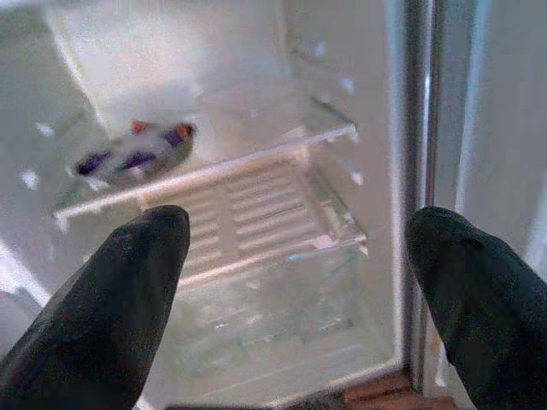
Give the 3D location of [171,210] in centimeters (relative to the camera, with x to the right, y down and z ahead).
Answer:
(-3.0, 0.2, 9.7)

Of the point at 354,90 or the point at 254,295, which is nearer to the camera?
the point at 354,90

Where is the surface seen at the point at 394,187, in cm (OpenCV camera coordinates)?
(11.9, -1.7, 35.1)

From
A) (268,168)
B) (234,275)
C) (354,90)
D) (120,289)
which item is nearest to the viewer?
(120,289)

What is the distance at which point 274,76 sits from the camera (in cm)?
59.6

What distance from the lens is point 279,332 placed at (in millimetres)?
655

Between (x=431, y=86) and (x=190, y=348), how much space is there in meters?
0.59

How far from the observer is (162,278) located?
80 mm

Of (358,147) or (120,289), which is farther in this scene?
(358,147)

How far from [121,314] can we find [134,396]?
20mm

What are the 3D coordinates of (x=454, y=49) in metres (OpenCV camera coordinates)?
(0.126, -0.110, 0.245)

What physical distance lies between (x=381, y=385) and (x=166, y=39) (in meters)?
0.69

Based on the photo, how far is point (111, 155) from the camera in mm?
445

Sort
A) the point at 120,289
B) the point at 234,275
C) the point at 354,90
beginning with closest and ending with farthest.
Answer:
the point at 120,289 < the point at 354,90 < the point at 234,275

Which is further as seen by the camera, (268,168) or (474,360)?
(268,168)

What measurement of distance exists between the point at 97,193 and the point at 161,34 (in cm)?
28.3

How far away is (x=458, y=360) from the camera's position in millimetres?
77

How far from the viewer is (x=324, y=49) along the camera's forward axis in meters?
0.42

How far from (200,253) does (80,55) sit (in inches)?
14.12

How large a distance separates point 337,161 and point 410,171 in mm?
181

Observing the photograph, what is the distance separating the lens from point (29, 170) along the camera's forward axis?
1.307 ft

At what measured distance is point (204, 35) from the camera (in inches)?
21.63

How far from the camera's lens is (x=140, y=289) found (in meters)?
0.07
